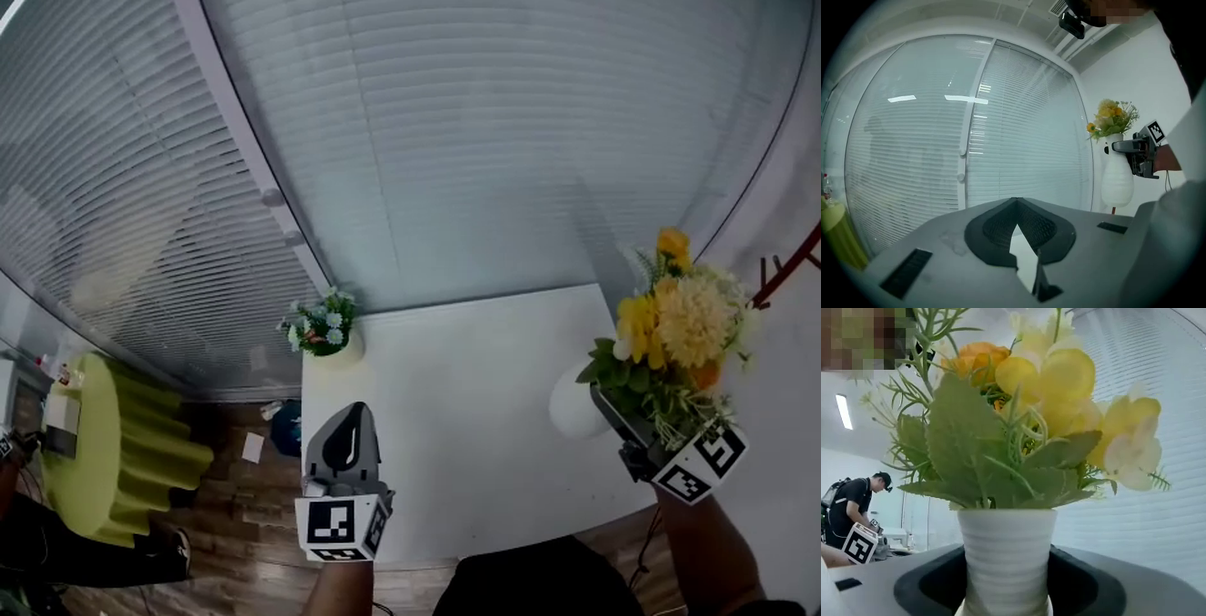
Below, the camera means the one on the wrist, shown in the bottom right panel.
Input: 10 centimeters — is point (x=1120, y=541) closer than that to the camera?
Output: no
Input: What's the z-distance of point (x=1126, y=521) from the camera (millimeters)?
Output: 275 millimeters
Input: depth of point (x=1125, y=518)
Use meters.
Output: 0.278 meters
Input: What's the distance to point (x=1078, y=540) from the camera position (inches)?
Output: 13.4 inches
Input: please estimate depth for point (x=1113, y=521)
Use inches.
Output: 11.6 inches
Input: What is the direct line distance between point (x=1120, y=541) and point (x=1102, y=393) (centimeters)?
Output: 44.5 centimeters
